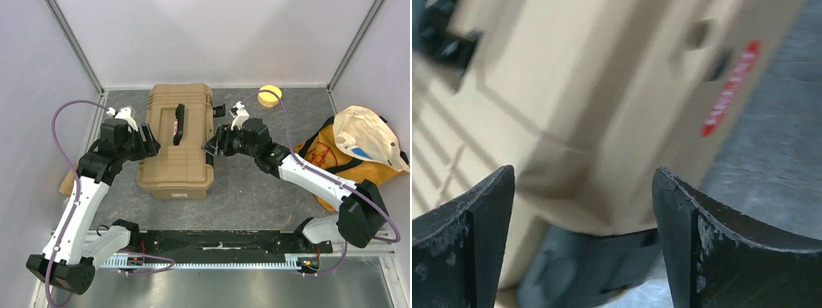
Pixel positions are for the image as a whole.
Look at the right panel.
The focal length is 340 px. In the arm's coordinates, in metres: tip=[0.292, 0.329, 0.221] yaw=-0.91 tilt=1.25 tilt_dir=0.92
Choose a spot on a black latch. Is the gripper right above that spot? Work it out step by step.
Black latch: at (580, 271)
Where the gripper would land: (605, 179)
Error right in the image: about -0.013 m
Error up in the image: about -0.042 m
Image right, in the arm's axes = (cos(yaw), sin(yaw)) = (cos(-0.91), sin(-0.91)) = (0.614, -0.790)
Image up, in the arm's axes = (-sin(yaw), cos(yaw)) = (0.790, 0.614)
Move = error right * image right + error up * image up = -0.013 * (0.614, -0.790) + (-0.042) * (0.790, 0.614) = (-0.041, -0.016) m
Goal = tip + move = (0.292, 0.329) + (-0.041, -0.016) = (0.251, 0.313) m
Length of the move = sqrt((-0.041)^2 + (-0.016)^2) = 0.044 m
Lined up (within 0.02 m)? 0.044 >= 0.02, so no
